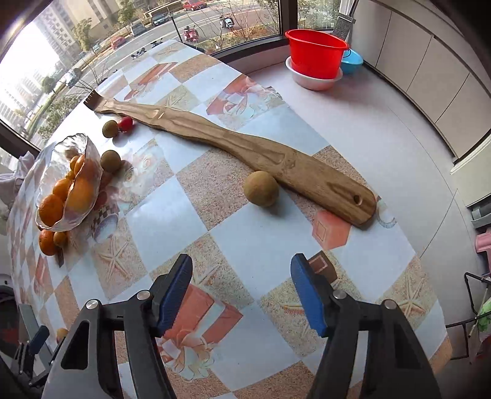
(1) Setting something down next to the tan round fruit at x=110, y=129 but not between the round brown-green fruit at x=261, y=189 and the tan round fruit at x=110, y=129, which side of the tan round fruit at x=110, y=129 should it go, left or right?
Solution: Left
(2) Which piece, right or left, would the round brown-green fruit at x=261, y=189 land in if the picture were sliced top to bottom at a point between the tan round fruit at x=110, y=129 and the round brown-green fruit at x=261, y=189?
Solution: Right
